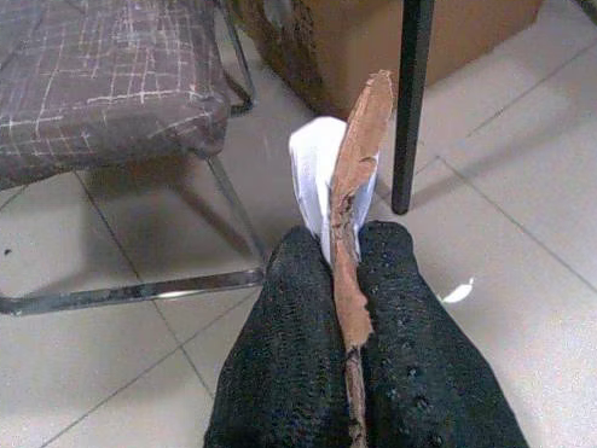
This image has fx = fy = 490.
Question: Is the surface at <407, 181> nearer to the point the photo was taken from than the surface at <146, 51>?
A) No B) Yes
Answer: A)

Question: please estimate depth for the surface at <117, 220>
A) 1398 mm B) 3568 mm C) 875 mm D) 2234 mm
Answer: C)

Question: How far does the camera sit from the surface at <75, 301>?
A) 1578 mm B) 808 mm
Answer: B)

